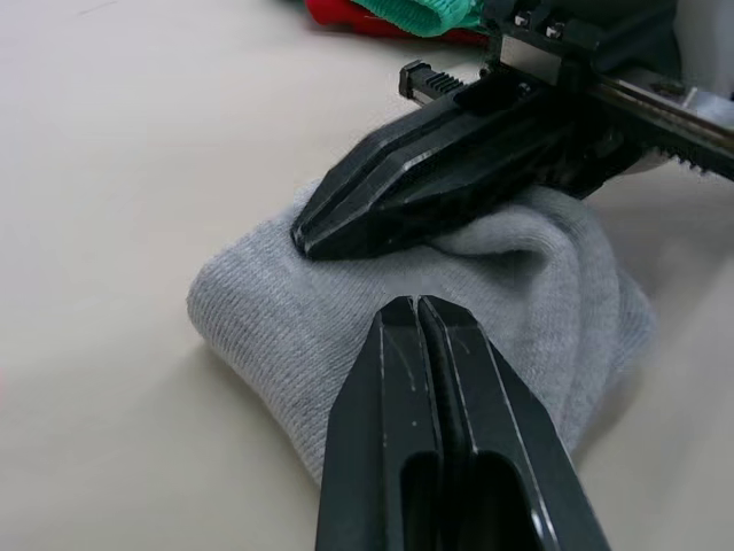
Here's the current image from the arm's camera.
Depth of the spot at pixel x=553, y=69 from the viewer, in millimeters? It's roughly 115 millimeters from the lens.
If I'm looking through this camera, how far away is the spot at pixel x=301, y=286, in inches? The camera is 3.9 inches from the spot at pixel x=301, y=286.
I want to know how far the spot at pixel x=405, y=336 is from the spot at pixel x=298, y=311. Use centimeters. Estimated: 2.9 centimeters.
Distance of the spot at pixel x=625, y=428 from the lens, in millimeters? 105 millimeters.
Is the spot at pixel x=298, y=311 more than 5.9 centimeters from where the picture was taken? yes
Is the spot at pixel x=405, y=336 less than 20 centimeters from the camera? yes
